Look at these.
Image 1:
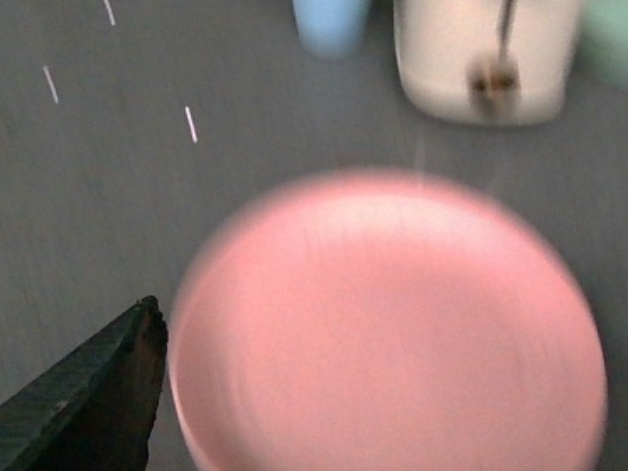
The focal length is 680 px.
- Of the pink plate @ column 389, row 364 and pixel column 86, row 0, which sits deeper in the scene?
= pixel column 86, row 0
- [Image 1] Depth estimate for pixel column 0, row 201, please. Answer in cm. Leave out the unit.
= 45.8
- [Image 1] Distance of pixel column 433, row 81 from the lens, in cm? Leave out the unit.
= 50.1
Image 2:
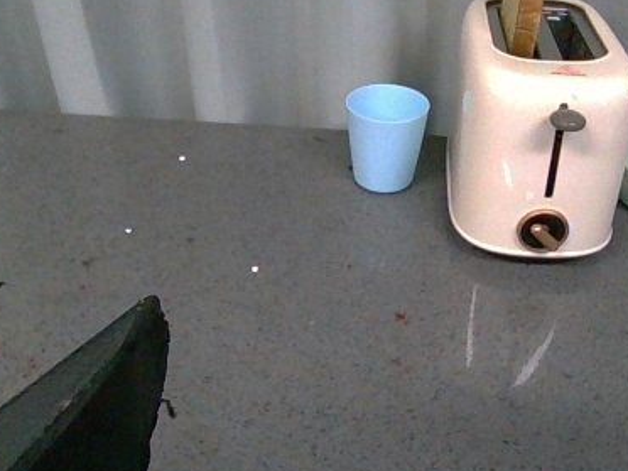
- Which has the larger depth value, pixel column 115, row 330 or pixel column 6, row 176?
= pixel column 6, row 176
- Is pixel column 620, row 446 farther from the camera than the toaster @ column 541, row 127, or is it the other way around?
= toaster @ column 541, row 127
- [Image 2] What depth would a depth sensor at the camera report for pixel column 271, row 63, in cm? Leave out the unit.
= 73.7
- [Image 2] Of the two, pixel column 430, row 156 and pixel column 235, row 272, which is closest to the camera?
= pixel column 235, row 272
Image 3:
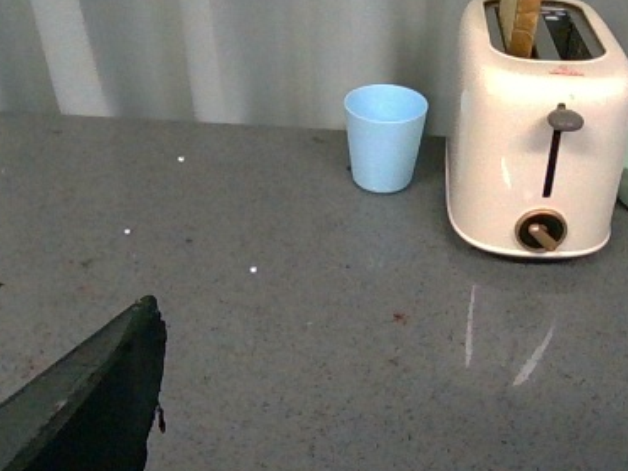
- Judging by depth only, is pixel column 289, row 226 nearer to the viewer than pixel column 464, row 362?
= no
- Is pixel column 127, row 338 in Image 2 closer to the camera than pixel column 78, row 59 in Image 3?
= yes
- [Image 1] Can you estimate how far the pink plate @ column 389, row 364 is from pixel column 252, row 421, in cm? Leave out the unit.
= 7.9
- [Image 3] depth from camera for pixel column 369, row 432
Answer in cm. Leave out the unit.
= 42.0
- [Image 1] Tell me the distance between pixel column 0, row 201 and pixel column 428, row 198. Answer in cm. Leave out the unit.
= 27.8
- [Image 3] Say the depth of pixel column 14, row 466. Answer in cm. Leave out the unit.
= 7.0
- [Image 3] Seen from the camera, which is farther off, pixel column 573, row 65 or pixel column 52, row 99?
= pixel column 52, row 99
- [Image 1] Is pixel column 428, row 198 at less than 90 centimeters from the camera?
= yes
